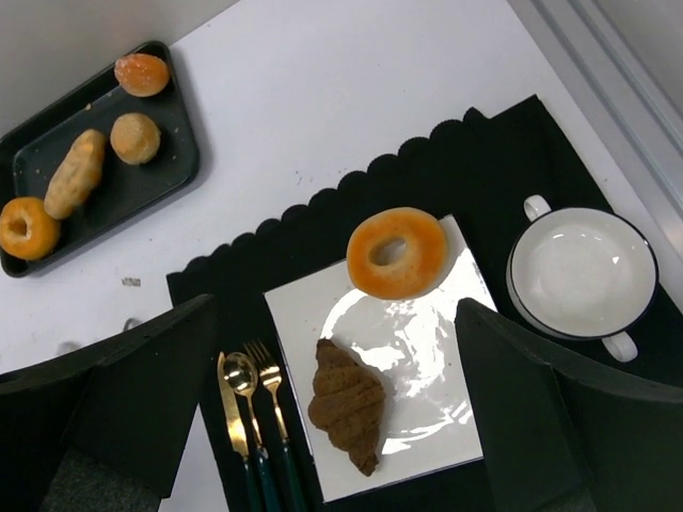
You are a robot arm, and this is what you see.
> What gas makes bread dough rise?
Carbon dioxide.
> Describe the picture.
A robot gripper hovers over a white table set with bread on a square plate, gold cutlery, a two-handled cup and a dark tray of baked goods.
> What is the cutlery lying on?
The cutlery is lying on a black placemat with a scalloped edge.
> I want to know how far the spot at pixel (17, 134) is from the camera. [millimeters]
The z-distance from the camera to the spot at pixel (17, 134) is 640 mm.
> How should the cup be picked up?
Grip it gently by a handle, keeping it upright.
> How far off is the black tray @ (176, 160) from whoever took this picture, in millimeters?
The estimated depth of the black tray @ (176, 160) from the camera is 550 mm.
